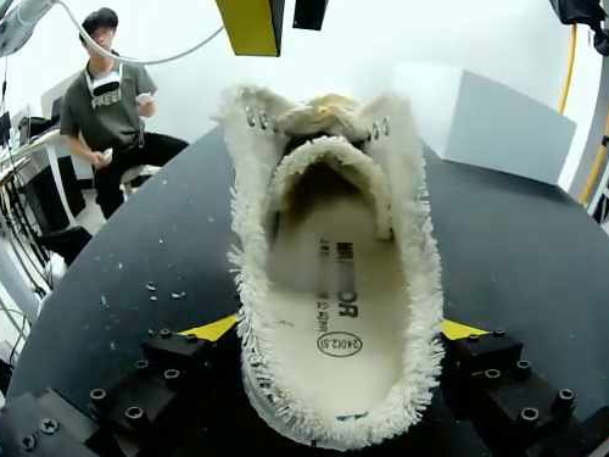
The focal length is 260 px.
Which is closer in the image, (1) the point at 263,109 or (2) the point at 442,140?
(1) the point at 263,109

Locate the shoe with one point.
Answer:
(334, 403)

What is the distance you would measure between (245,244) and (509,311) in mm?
160

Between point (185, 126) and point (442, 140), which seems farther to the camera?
point (185, 126)

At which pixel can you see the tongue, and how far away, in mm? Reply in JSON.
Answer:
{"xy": [324, 160], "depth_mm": 115}

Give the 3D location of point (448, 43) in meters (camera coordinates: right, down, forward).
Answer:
(0.728, -1.001, 0.947)

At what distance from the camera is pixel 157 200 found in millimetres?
217

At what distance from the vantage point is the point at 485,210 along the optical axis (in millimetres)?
218

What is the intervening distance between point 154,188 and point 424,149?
0.37 m

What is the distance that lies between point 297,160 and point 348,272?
2.24 inches

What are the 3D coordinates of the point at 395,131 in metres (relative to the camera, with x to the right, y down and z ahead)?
(0.038, -0.042, 0.101)

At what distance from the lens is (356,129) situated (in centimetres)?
14.5

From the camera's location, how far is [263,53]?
8.8cm

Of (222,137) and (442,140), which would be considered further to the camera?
(222,137)

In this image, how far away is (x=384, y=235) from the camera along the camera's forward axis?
124mm

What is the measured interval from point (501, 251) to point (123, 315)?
273 millimetres

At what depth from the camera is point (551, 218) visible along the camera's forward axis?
0.21 metres

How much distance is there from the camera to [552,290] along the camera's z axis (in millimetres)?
126

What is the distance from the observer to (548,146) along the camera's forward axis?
28.0 cm
